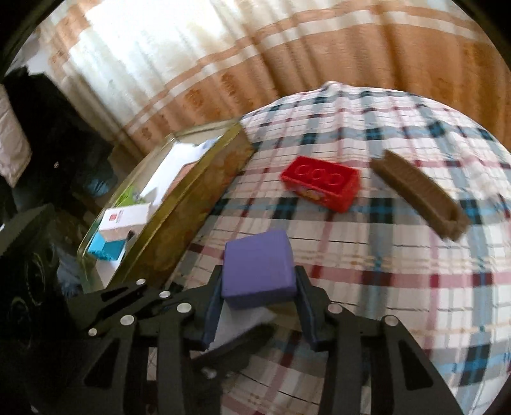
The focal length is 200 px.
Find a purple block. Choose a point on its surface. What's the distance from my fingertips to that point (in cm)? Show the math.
Where the fingertips would meet: pixel (259, 273), depth ≈ 12.9 cm
Purple block: pixel (258, 275), depth ≈ 9.7 cm
Ahead = object depth − fingertip depth = 9.7 − 12.9 = -3.2 cm
Right of the fingertips ≈ -0.1 cm
Down from the fingertips ≈ -0.8 cm
Total distance = √(ahead² + right² + down²) = √((-3.2)² + (-0.1)² + (-0.8)²) = 3.3 cm
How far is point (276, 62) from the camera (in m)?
0.40
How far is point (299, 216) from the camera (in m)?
0.16
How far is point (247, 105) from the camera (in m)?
0.56
